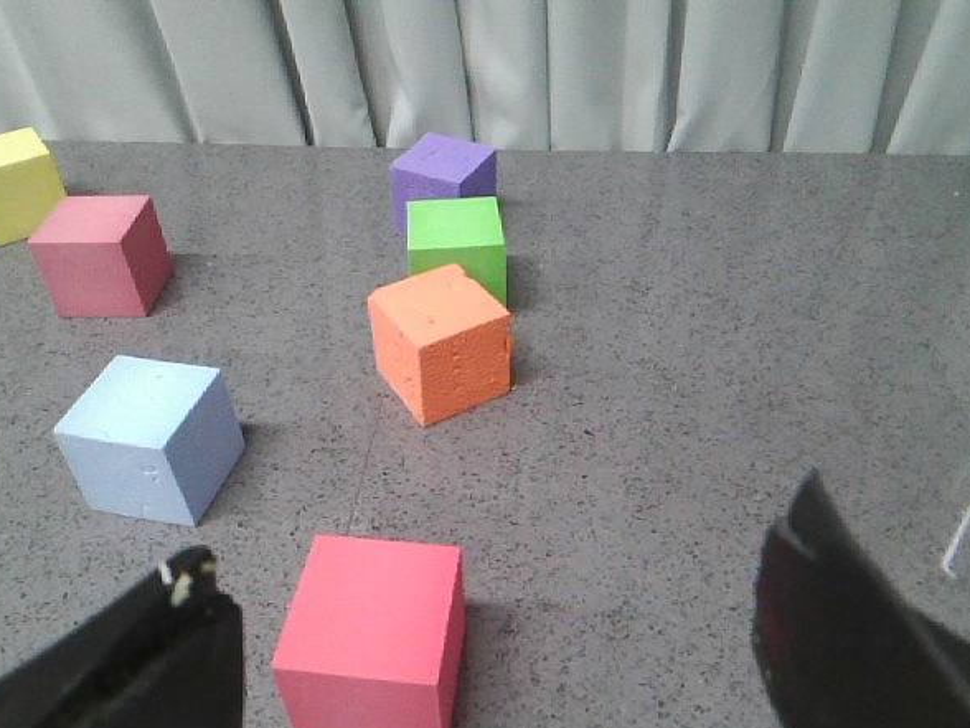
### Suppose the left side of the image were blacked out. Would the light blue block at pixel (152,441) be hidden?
Yes.

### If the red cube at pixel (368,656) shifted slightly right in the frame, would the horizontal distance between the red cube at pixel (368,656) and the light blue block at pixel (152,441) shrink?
No.

